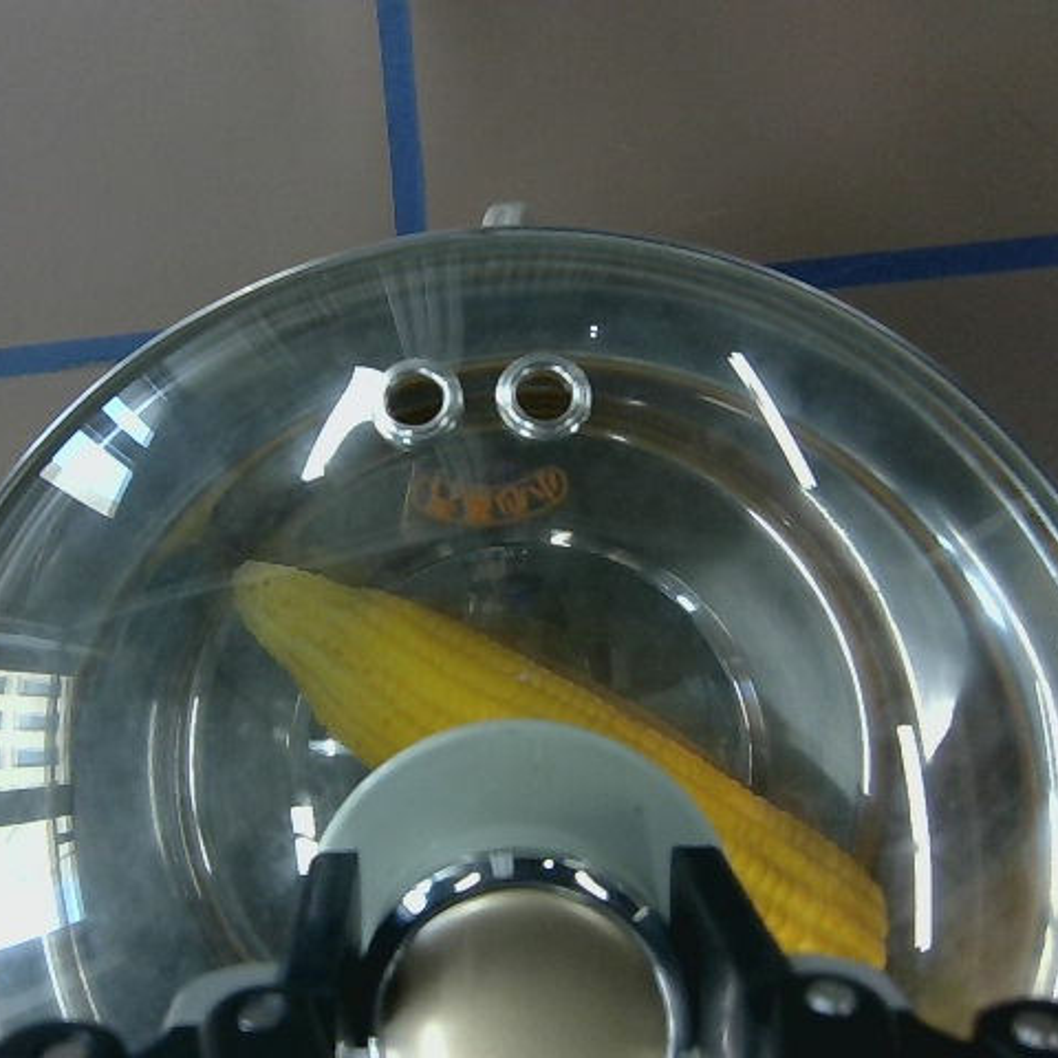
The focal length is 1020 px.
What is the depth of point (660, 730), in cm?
26.6
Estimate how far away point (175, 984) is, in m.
0.234
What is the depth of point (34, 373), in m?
0.337
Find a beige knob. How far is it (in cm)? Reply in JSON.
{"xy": [521, 995], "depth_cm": 13.0}
